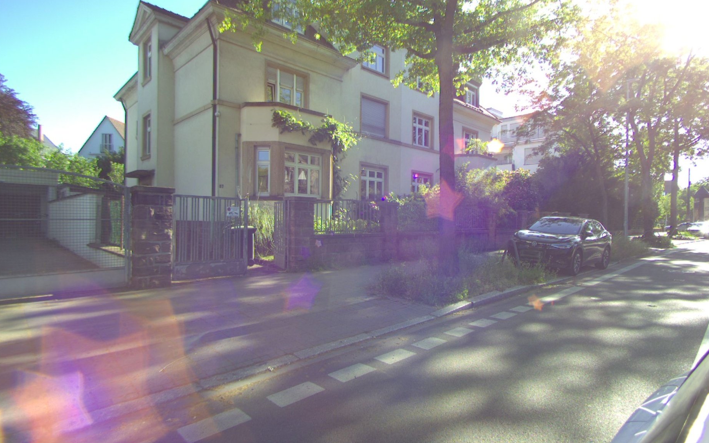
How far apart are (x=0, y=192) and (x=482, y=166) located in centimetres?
2536

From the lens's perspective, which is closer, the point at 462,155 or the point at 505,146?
the point at 462,155

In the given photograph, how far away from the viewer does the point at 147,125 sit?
673 inches

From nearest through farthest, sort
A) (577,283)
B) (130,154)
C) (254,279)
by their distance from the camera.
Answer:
1. (254,279)
2. (577,283)
3. (130,154)

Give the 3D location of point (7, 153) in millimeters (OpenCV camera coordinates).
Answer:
(-22785, -4275, 24331)

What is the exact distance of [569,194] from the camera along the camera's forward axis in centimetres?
2726

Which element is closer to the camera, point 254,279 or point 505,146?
point 254,279

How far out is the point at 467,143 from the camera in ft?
78.0

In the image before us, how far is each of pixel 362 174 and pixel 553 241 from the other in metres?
9.45

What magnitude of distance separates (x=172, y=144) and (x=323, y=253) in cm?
1012

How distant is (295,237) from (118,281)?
12.5 feet

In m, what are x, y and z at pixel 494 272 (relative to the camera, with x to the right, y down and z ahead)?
(3.13, 1.09, 8.62)

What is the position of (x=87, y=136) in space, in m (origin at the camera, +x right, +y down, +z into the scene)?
(-37.13, -11.37, 51.82)

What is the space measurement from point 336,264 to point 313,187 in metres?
6.93

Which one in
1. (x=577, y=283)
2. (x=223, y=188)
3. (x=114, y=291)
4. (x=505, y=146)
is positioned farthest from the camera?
(x=505, y=146)

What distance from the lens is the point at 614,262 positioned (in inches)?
547

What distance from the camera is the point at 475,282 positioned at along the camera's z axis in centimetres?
786

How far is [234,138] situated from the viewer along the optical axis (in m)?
13.3

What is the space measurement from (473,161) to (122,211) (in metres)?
19.6

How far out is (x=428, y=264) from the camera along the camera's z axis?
28.6 feet

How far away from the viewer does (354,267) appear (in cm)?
998

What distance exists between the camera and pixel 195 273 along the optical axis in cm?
768
